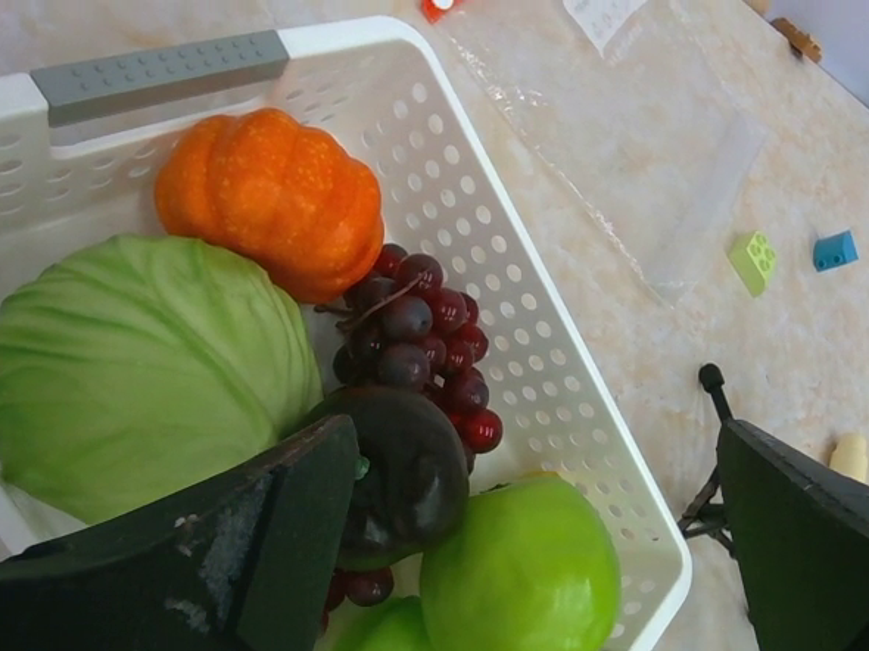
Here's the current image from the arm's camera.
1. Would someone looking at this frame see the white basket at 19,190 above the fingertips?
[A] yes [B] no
A
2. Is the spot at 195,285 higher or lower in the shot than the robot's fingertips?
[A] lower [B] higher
B
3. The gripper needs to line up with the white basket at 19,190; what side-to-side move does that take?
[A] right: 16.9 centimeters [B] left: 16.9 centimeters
B
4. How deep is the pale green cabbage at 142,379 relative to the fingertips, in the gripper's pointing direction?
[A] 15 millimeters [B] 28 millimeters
B
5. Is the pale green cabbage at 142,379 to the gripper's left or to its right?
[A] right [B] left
B
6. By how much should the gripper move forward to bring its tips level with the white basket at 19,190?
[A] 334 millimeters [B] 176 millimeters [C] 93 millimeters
C
